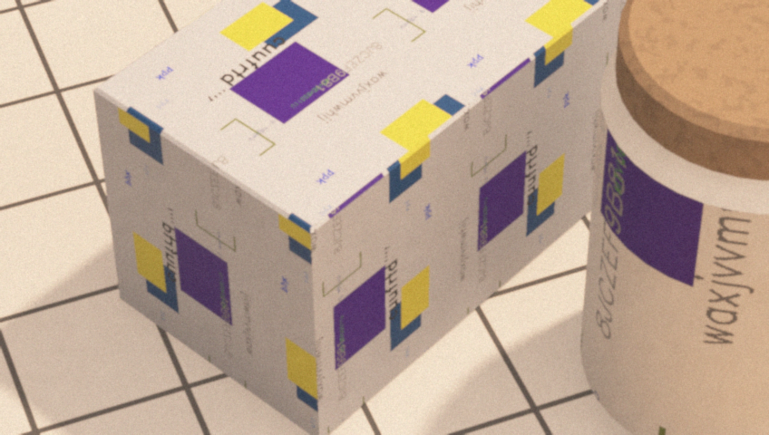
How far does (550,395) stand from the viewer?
0.573m

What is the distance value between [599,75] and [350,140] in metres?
0.081

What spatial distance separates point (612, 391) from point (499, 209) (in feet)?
0.176

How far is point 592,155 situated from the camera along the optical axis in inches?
23.61

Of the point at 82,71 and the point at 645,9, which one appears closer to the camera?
the point at 645,9

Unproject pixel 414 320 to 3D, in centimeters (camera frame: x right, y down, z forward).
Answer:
(0.7, 2.5, 56.9)

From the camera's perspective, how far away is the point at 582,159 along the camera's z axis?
597 millimetres

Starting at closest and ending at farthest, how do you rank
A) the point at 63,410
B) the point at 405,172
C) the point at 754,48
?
the point at 754,48, the point at 405,172, the point at 63,410

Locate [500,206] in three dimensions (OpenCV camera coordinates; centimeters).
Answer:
(2.8, -0.3, 57.4)

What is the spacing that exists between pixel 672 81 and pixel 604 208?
45 millimetres

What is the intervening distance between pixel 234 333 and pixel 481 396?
6.2 centimetres

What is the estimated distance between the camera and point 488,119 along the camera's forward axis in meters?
0.547

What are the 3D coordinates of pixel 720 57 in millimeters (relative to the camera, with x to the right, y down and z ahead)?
(70, -33, 494)

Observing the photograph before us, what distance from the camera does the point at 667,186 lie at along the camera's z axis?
19.51 inches

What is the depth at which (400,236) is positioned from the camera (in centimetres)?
54.3

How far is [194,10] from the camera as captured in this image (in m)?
0.672

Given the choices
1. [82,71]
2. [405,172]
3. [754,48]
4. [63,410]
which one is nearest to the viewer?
[754,48]

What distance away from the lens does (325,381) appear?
0.550 meters

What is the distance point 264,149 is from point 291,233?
0.023 meters

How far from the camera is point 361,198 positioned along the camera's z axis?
0.521 m

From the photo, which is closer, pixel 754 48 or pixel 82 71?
pixel 754 48

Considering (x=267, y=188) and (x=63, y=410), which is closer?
(x=267, y=188)
